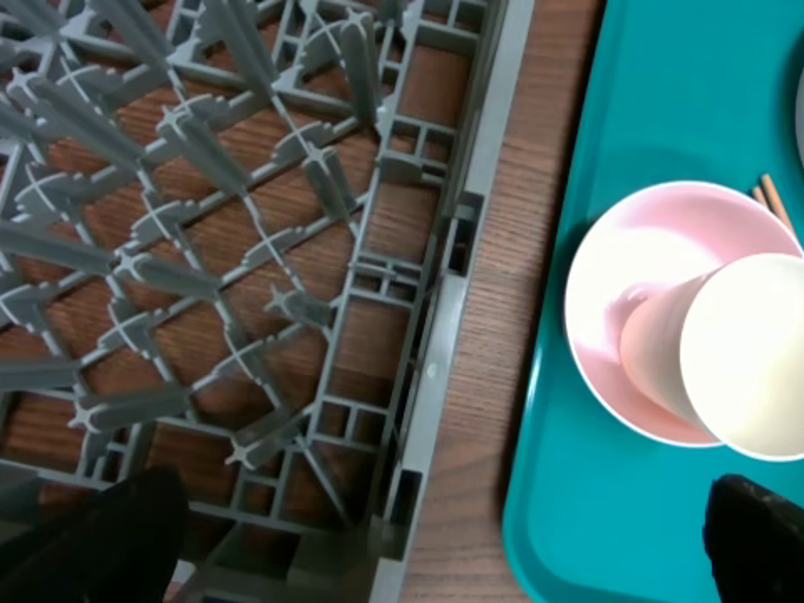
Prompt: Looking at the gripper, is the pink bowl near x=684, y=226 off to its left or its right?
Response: right

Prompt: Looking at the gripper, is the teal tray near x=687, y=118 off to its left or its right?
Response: right

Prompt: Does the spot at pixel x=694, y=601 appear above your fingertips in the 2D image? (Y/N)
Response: N

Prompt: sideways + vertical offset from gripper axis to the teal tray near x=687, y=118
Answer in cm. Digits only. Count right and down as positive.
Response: [13.3, -3.2]

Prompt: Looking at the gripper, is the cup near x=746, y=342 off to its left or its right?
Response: right

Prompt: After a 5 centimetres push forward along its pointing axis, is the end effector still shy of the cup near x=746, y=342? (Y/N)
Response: Y

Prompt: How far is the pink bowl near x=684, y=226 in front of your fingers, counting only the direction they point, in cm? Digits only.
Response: 19.1

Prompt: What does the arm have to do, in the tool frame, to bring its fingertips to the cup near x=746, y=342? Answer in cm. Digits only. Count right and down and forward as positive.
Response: [11.8, 3.6, 11.5]

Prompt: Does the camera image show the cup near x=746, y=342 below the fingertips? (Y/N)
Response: N

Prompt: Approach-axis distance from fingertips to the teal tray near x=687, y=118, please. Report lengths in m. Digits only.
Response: 0.246

